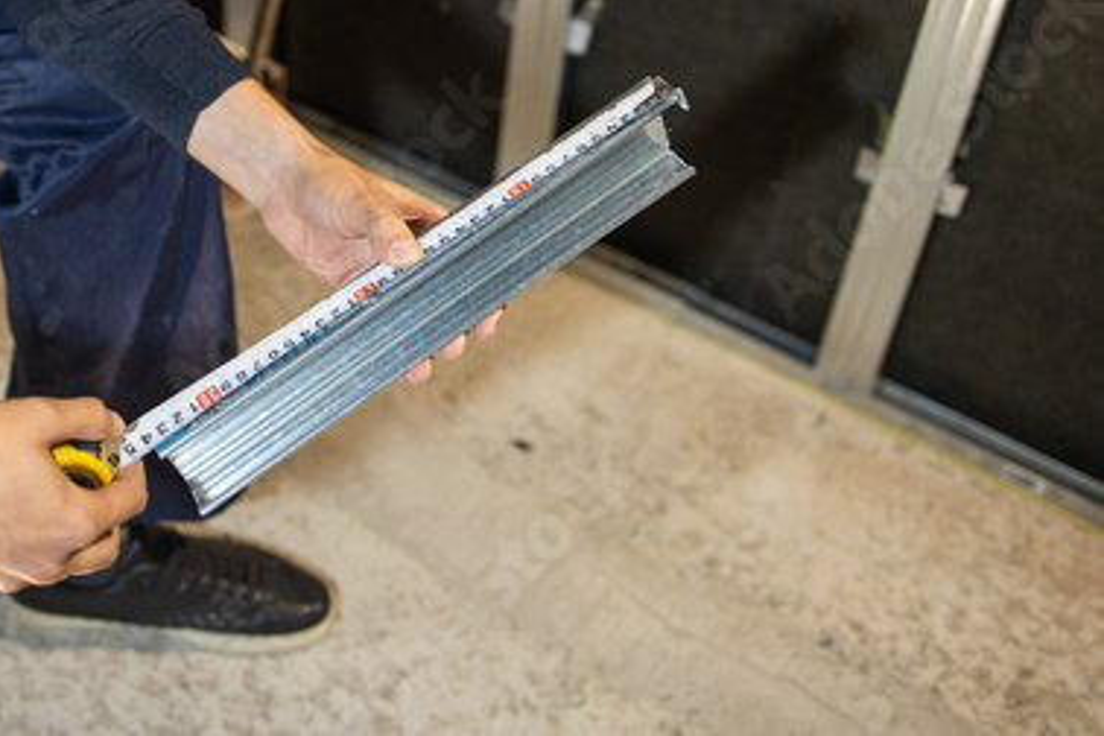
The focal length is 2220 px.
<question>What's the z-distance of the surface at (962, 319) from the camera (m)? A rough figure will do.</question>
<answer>The depth is 1.77 m.</answer>
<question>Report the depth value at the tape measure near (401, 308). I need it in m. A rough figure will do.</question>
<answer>1.36 m, roughly.</answer>
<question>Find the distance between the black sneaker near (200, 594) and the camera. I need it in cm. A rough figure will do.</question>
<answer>Roughly 163 cm.</answer>
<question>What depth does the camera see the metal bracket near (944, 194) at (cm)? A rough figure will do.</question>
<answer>Roughly 171 cm from the viewpoint.</answer>
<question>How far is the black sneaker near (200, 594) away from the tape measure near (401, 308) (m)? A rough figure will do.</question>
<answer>0.37 m or so.</answer>
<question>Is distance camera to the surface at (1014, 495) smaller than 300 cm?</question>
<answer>Yes.</answer>
